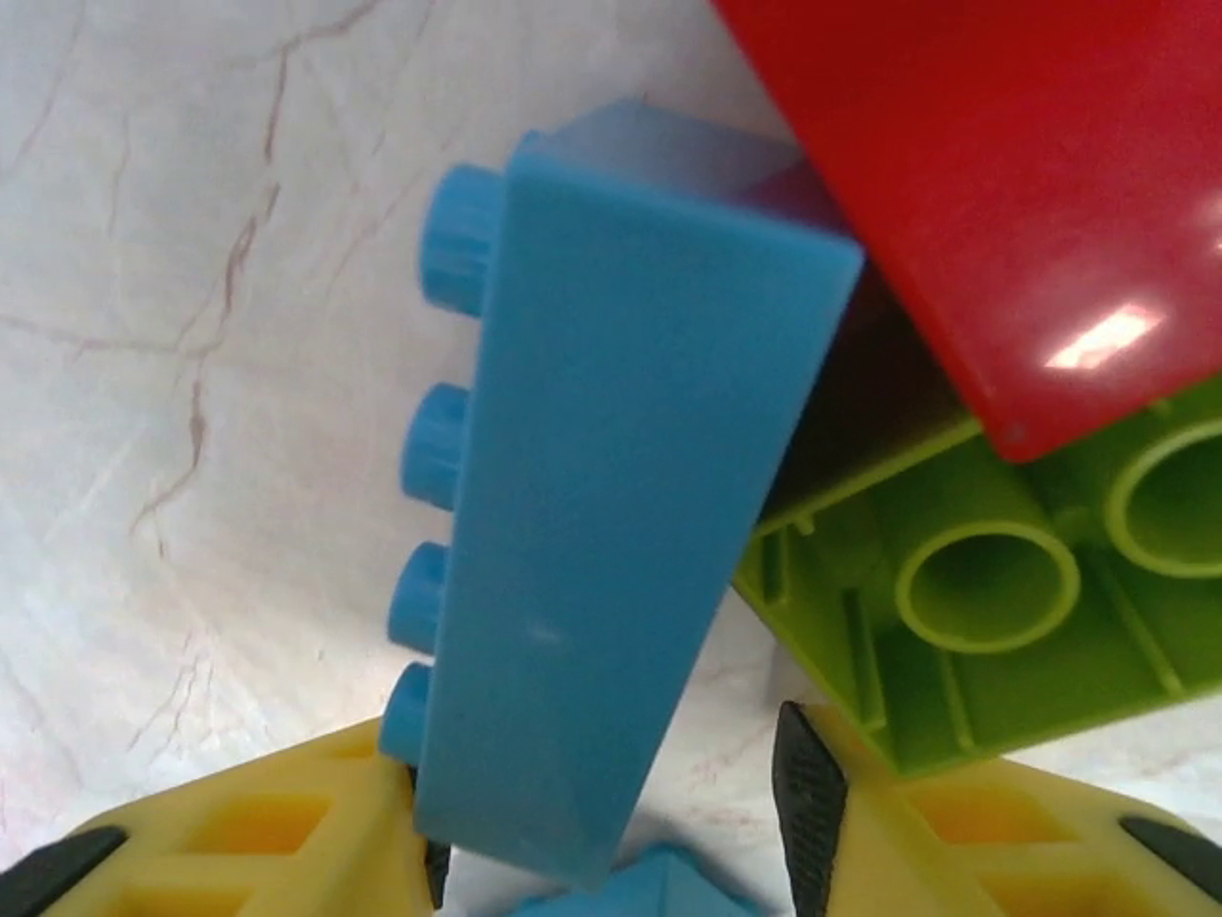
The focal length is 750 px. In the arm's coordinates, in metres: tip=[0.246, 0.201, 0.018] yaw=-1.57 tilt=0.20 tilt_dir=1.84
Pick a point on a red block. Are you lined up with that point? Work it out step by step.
Red block: pixel (1016, 151)
Going straight down, the gripper lands at: (614, 744)
Gap right in the picture ≈ 0.025 m
Gap up in the picture ≈ 0.071 m
Picture right, in the arm's axes = (cos(yaw), sin(yaw)) = (cos(-1.57), sin(-1.57)) = (0.001, -1.000)
Picture up, in the arm's axes = (-sin(yaw), cos(yaw)) = (1.000, 0.001)
Move = gap right × picture right + gap up × picture up = 0.025 × (0.001, -1.000) + 0.071 × (1.000, 0.001) = (0.071, -0.025) m
Target = tip + move = (0.246, 0.201) + (0.071, -0.025) = (0.317, 0.176) m
Length of the move = √(0.071² + (-0.025)²) = 0.075 m
Lined up (within 0.02 m)? 0.075 ≥ 0.02, so no
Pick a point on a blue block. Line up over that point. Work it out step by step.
Blue block: pixel (655, 266)
Going straight down, the gripper lands at: (614, 744)
Gap right in the picture ≈ 0.007 m
Gap up in the picture ≈ 0.065 m
Picture right, in the arm's axes = (cos(yaw), sin(yaw)) = (cos(-1.57), sin(-1.57)) = (0.001, -1.000)
Picture up, in the arm's axes = (-sin(yaw), cos(yaw)) = (1.000, 0.001)
Move = gap right × picture right + gap up × picture up = 0.007 × (0.001, -1.000) + 0.065 × (1.000, 0.001) = (0.065, -0.007) m
Target = tip + move = (0.246, 0.201) + (0.065, -0.007) = (0.311, 0.194) m
Length of the move = √(0.065² + (-0.007)²) = 0.065 m
Lined up to begin with (within 0.02 m)? 0.065 ≥ 0.02, so no
